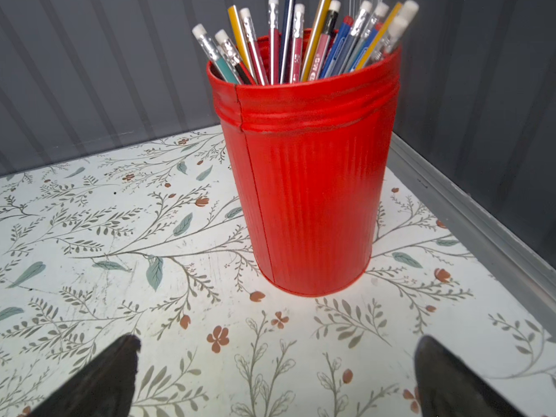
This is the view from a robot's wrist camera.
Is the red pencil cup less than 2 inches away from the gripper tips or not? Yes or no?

no

